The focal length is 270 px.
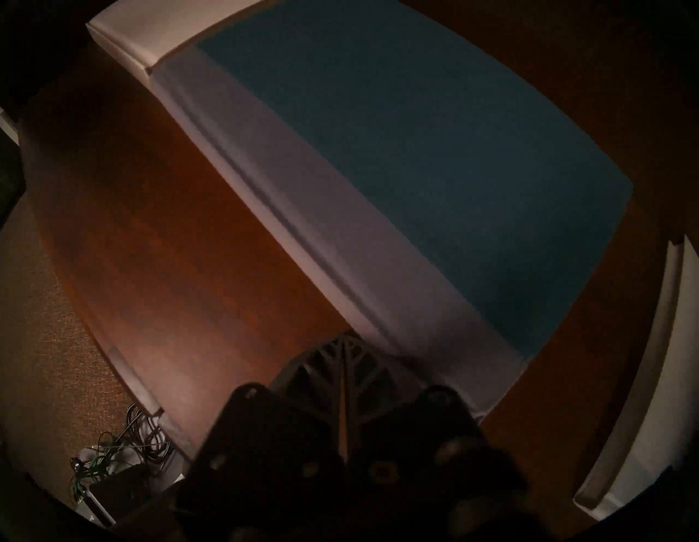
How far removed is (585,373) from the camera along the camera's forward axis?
115mm

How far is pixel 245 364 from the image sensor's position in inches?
4.59

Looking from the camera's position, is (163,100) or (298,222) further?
(163,100)

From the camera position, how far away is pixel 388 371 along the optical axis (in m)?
0.086

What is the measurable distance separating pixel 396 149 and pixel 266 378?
0.118m

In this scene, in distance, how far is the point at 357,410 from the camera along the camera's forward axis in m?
0.069

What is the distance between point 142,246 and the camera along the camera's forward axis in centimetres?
13.1

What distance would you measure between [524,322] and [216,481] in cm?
11.3

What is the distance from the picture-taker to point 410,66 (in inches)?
5.12

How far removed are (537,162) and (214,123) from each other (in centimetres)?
15.9

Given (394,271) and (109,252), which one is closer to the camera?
(394,271)

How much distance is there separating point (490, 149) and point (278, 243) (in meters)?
0.112

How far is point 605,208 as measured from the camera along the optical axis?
11.2cm

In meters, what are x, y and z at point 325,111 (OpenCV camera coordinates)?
(-0.009, -0.076, 0.122)

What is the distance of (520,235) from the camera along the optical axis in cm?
10.7

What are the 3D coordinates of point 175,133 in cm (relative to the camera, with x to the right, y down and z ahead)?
(-10.6, -8.4, 15.0)

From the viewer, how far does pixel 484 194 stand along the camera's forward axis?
0.367 ft

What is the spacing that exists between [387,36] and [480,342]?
0.564 ft

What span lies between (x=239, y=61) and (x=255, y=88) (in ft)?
0.088

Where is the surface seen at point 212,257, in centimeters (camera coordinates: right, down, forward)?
(-6.7, -0.6, 12.9)

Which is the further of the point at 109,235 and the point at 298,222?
the point at 109,235
